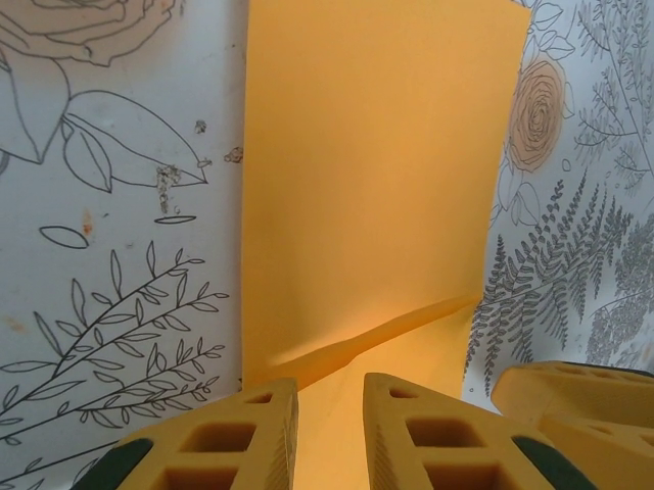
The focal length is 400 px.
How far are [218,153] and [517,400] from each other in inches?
5.74

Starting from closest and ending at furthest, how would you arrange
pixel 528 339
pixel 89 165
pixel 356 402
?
pixel 89 165 → pixel 356 402 → pixel 528 339

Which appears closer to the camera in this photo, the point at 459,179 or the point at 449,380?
the point at 459,179

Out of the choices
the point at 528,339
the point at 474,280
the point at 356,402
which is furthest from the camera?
the point at 528,339

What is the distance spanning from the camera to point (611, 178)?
20.0 cm

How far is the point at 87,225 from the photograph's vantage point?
0.071 m

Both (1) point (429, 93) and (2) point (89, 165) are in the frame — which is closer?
(2) point (89, 165)

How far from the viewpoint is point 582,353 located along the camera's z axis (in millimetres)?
242

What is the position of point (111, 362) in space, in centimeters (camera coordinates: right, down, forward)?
(-4.2, 2.3, 7.9)

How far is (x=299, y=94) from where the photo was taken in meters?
0.088

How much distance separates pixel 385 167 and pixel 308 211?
1.04 inches

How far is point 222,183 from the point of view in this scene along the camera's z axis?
3.28 inches

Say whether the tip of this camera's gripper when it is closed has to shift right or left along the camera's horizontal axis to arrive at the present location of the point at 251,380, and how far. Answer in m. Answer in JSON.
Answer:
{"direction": "left", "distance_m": 0.019}

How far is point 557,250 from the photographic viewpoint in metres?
0.184

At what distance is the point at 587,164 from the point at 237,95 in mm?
169

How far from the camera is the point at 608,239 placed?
219 millimetres

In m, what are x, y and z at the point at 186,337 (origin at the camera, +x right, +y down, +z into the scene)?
(-0.030, 0.020, 0.087)

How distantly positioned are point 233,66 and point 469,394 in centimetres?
15.7

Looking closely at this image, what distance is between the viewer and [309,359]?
0.357ft

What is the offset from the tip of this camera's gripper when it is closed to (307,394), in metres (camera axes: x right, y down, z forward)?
(-0.006, 0.007, 0.019)

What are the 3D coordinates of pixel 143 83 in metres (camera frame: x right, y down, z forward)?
(-0.031, -0.028, 0.070)

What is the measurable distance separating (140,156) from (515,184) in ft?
0.426

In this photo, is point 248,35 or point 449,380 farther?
point 449,380

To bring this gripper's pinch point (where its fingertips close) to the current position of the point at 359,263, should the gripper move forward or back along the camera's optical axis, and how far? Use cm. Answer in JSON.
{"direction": "forward", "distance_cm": 1.8}

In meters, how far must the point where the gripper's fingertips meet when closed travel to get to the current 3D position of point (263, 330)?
0.022

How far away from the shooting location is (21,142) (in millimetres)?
62

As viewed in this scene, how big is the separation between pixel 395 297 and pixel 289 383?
1.98 inches
